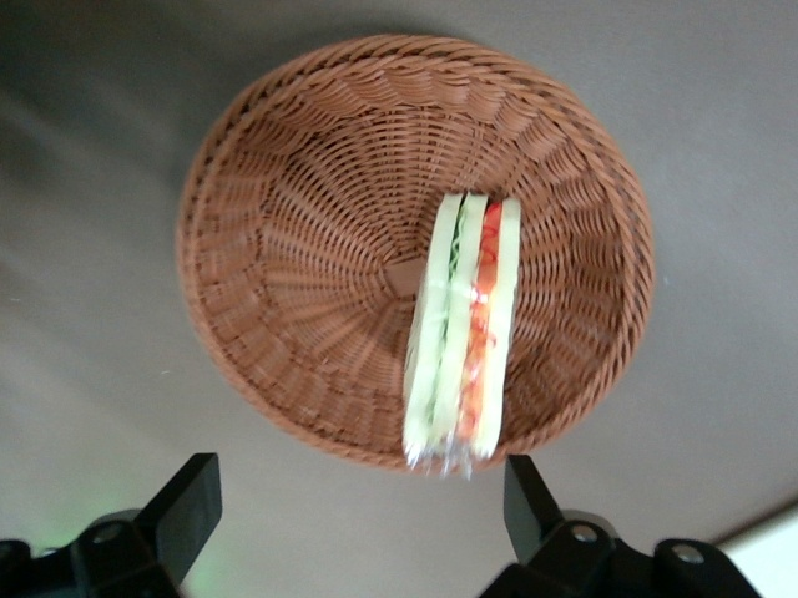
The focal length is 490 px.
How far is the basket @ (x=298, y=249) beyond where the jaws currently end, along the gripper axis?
18.9 cm.

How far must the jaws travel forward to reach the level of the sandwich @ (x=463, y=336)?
10.5 cm.

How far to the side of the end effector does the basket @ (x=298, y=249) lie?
6.0 cm left.

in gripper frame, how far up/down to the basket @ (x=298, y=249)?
6.1 cm up.

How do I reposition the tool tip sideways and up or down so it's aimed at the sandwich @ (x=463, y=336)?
4.6 cm right / 1.8 cm up.

